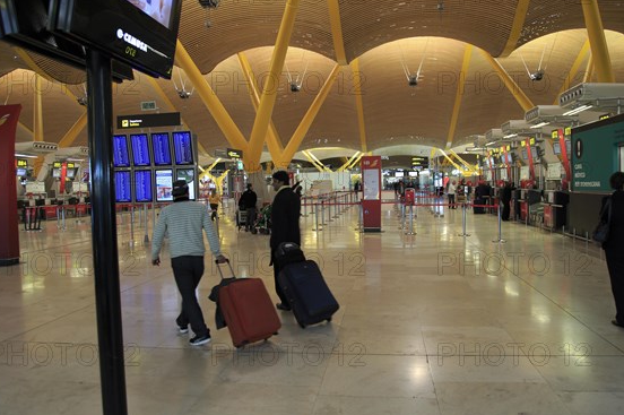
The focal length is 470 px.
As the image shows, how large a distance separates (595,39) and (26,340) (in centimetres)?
1790

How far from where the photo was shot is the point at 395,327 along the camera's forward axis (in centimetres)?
535

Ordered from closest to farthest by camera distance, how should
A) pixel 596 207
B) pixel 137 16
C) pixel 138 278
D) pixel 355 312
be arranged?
pixel 137 16
pixel 355 312
pixel 138 278
pixel 596 207

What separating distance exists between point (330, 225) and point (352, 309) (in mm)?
12305

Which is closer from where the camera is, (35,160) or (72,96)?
(35,160)

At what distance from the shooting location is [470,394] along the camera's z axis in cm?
360

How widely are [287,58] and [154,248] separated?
3400cm

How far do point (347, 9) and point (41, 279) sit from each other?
16.4 meters

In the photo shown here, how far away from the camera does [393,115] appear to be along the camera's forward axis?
175ft

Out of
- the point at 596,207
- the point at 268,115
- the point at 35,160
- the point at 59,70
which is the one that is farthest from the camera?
the point at 35,160

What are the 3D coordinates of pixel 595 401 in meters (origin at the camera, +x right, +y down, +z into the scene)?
(2.06, 1.41, 3.41)

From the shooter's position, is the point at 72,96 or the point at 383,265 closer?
the point at 383,265

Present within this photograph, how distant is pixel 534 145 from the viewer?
1779 cm

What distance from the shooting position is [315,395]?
144 inches

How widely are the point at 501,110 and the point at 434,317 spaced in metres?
49.1

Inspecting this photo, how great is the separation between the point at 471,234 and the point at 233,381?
12.0m

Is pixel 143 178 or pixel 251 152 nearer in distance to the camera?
pixel 143 178

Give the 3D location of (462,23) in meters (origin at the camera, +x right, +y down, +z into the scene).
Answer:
(6.94, -8.47, 21.59)

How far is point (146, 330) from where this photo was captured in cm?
551

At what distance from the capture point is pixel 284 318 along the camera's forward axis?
5913mm

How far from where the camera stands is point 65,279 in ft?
28.7

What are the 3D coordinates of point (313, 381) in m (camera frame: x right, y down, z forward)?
(0.02, 1.43, 3.92)

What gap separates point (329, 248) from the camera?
39.9 ft
